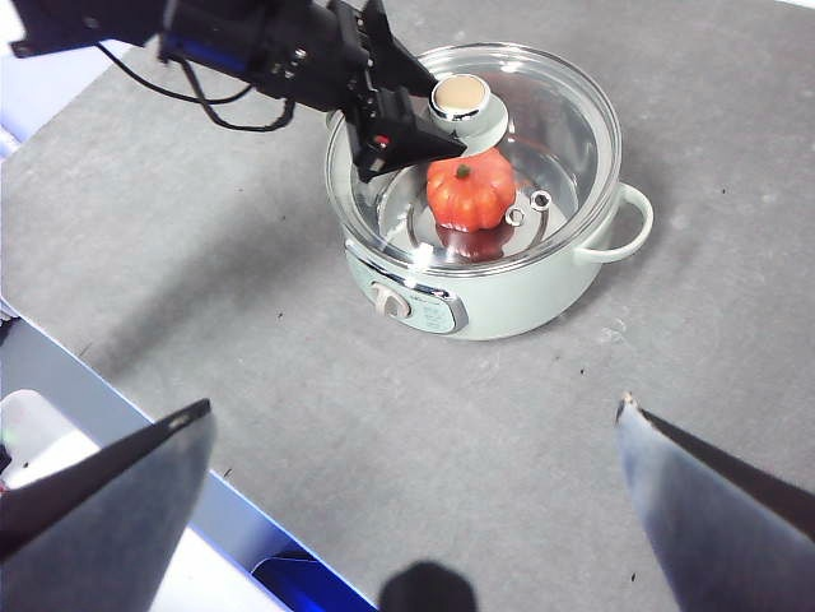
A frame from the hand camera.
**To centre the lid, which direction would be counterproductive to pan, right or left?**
left

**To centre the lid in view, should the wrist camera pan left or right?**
right

